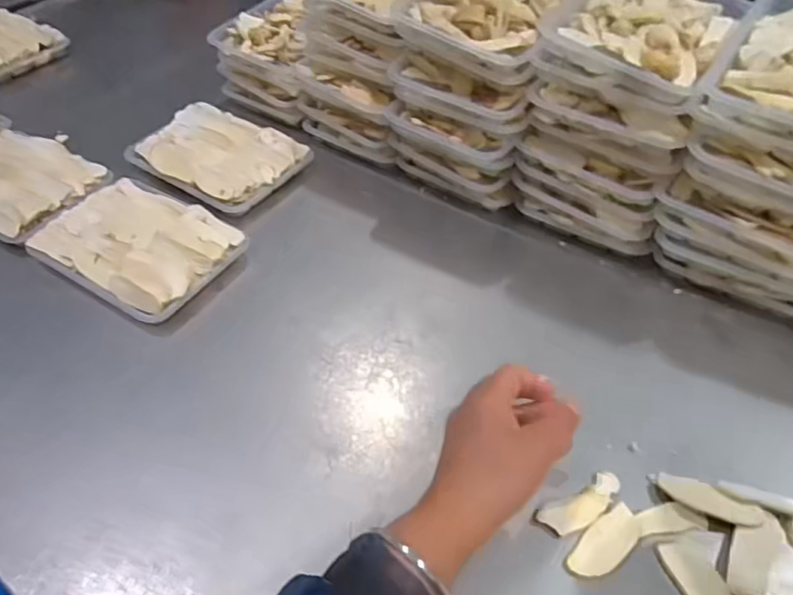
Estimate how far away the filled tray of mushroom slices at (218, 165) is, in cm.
65.3
